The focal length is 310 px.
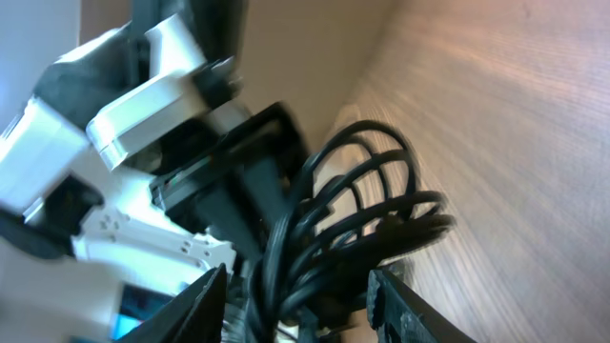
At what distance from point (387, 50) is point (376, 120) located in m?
0.191

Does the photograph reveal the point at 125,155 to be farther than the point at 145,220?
No

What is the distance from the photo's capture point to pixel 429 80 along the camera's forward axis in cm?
44.4

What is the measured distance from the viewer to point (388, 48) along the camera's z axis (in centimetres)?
66.4

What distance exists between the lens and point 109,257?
1.224 ft

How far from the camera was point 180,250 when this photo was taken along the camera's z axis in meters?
0.396

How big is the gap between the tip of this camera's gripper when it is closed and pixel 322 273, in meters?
0.046

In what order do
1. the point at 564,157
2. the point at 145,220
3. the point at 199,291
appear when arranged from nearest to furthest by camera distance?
the point at 199,291
the point at 564,157
the point at 145,220

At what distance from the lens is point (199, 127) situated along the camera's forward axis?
14.0cm

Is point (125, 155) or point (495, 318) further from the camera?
point (495, 318)

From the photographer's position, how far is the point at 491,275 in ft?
0.784

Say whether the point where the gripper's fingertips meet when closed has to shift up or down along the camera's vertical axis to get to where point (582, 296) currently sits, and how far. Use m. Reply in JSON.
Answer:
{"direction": "down", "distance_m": 0.039}

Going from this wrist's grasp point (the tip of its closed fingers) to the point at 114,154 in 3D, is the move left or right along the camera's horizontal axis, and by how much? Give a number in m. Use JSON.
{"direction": "left", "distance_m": 0.073}

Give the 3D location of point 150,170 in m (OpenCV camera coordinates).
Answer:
(-0.070, 0.000, 0.142)

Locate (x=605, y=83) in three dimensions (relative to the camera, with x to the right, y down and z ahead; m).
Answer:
(0.210, -0.060, 0.212)

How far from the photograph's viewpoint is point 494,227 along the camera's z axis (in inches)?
9.92

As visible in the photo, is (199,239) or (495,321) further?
(199,239)

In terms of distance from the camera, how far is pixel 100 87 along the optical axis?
0.214 meters

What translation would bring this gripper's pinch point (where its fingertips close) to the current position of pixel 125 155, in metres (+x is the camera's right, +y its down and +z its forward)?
(-0.069, -0.041, 0.025)

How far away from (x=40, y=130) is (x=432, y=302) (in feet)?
1.217

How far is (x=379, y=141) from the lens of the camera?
52.8 cm

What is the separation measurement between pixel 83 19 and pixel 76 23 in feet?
0.070

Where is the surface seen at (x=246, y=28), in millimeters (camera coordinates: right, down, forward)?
(-140, -358, 773)

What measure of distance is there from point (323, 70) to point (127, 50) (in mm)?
659

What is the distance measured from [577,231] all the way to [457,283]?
10.1 centimetres

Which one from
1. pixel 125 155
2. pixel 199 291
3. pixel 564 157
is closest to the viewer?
pixel 199 291

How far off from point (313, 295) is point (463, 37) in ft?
1.328
